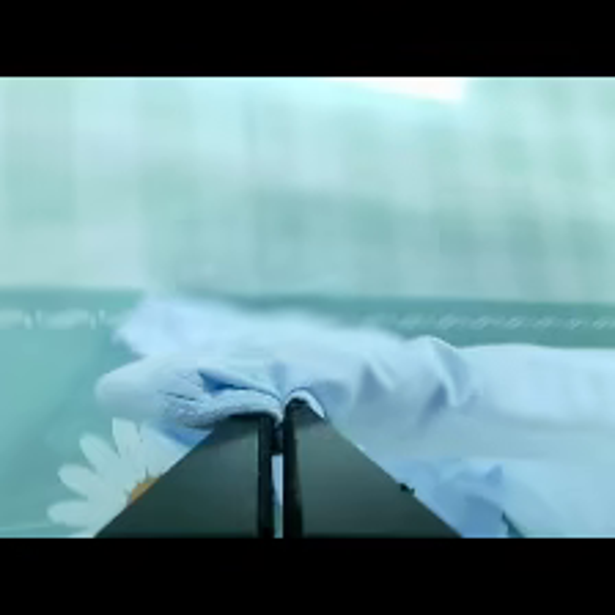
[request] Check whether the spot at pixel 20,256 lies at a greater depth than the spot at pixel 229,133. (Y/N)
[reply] N
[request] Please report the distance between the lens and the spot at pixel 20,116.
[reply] Approximately 406 millimeters
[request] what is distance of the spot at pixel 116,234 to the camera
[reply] Approximately 417 millimeters
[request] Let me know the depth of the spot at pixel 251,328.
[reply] Approximately 441 millimeters
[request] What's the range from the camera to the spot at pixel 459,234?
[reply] Approximately 549 millimeters
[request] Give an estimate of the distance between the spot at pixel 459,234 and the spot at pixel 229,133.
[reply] Approximately 210 millimeters
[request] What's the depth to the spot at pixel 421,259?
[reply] Approximately 524 millimeters
